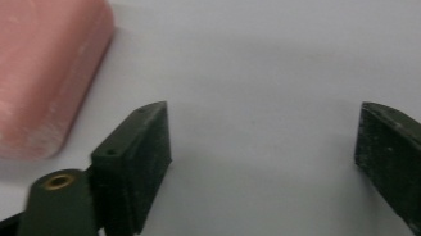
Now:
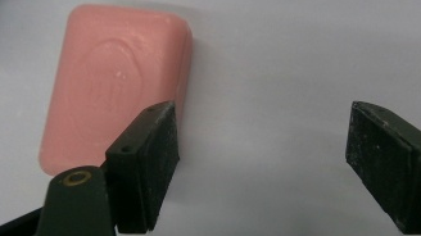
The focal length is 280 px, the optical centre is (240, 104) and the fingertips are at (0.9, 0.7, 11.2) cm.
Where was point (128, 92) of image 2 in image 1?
[16, 36]
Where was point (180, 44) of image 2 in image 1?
[93, 6]
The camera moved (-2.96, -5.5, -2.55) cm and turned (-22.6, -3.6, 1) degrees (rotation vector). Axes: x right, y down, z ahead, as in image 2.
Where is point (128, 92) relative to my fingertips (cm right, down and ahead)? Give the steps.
In image 1: (16, 36)
Lens distortion: small
Corrected for the turn = (16, 36) rotated by (22.6, 3.6, -1) degrees = (2, -89)
Shift in y = -89 − 92 = -181 px
Pixels from centre = -89 − 104 = -193 px
Depth = (focal length × move down − pixels from centre × move ahead) ÷ shift = (280 × (-5.5) − (-193) × (-2.55)) ÷ (-181) = (-1540 − 492.15) ÷ (-181) = -2032.15 ÷ (-181) = 11.2 cm
Right of the camera = (x − centre x) × depth ÷ focal length = (128 − 240) × 11.2 ÷ 280 = -4.5 cm
Down from the camera = (y − centre y) × depth ÷ focal length = (92 − 104) × 11.2 ÷ 280 = -0.5 cm
Offset = (right, down, depth) − fingertips = (-4.5, -0.5, 11.2) − (0.9, 0.7, 11.2) = (-5.4, -1.2, 0.0) cm
Is that point where the fingertips would close? no
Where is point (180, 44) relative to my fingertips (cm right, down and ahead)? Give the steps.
In image 1: (93, 6)
Lens distortion: small
Corrected for the turn = (93, 6) rotated by (22.6, 3.6, -1) degrees = (78, -136)
Shift in y = -136 − 44 = -180 px
Pixels from centre = -136 − 104 = -240 px
Depth = (focal length × move down − pixels from centre × move ahead) ÷ shift = (280 × (-5.5) − (-240) × (-2.55)) ÷ (-180) = (-1540 − 612) ÷ (-180) = -2152 ÷ (-180) = 12.0 cm
Right of the camera = (x − centre x) × depth ÷ focal length = (180 − 240) × 12.0 ÷ 280 = -2.6 cm
Down from the camera = (y − centre y) × depth ÷ focal length = (44 − 104) × 12.0 ÷ 280 = -2.6 cm
Offset = (right, down, depth) − fingertips = (-2.6, -2.6, 12.0) − (0.9, 0.7, 11.2) = (-3.5, -3.3, 0.8) cm
Is that point where the fingertips would close? no
